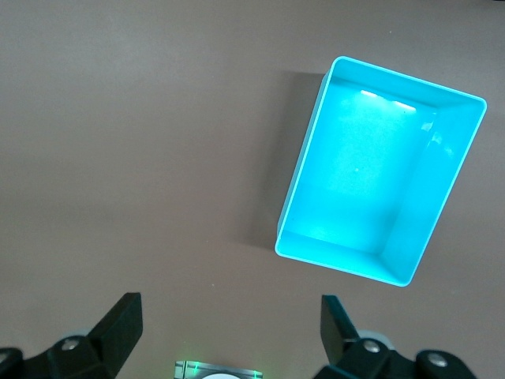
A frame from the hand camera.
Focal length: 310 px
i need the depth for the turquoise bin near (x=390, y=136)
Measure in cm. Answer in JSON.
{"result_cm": 55.6}

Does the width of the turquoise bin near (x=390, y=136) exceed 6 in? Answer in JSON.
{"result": true}

